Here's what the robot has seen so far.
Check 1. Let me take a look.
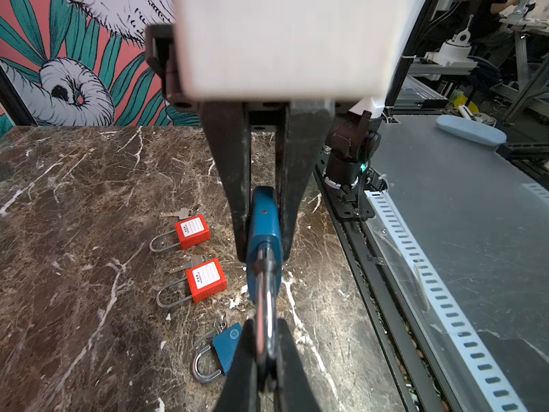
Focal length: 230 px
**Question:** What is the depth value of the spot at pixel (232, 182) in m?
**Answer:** Maybe 0.105 metres.

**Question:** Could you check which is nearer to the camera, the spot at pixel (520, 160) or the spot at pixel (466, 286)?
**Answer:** The spot at pixel (466, 286) is in front.

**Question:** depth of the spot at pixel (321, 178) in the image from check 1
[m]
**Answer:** Depth: 0.484 metres.

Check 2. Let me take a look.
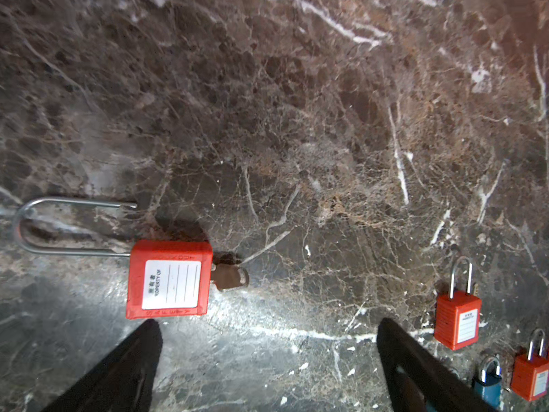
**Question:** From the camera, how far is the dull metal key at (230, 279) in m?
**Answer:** It's about 0.160 metres away.

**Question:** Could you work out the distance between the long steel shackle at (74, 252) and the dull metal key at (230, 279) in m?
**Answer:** 0.094 metres

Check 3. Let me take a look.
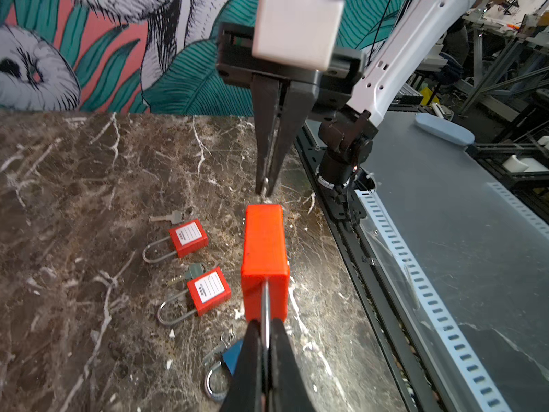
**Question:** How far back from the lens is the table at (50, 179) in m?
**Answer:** 0.374 metres or so.

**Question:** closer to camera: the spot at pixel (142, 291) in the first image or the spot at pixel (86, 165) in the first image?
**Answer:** The closer one is the spot at pixel (142, 291) in the first image.

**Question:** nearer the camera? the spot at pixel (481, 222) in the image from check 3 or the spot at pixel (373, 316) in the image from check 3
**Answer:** Looks like the spot at pixel (373, 316) in the image from check 3.

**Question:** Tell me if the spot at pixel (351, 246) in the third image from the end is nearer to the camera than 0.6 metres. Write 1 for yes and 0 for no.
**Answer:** 1

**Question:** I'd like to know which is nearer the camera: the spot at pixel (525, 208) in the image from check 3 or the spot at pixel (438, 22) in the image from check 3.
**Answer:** Looks like the spot at pixel (438, 22) in the image from check 3.

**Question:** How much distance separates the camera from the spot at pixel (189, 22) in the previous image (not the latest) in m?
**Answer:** Estimated at 0.136 metres.

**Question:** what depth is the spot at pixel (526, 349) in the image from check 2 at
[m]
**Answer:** Roughly 0.337 metres.

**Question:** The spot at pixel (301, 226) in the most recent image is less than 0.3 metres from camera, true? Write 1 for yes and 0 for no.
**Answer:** 0

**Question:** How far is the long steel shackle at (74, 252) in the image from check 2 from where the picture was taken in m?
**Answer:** Its depth is about 0.132 metres.

